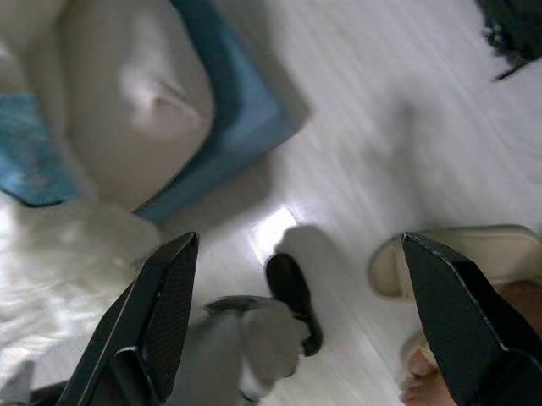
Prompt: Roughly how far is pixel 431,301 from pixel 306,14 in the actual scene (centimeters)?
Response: 68.8 centimeters

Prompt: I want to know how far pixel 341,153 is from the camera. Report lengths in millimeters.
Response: 646 millimeters

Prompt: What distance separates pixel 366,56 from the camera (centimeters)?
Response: 64.9 centimeters

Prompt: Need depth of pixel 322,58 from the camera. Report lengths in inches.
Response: 25.9 inches

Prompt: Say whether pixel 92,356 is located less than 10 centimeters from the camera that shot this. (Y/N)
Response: Y

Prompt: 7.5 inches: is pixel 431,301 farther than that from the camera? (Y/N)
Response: N

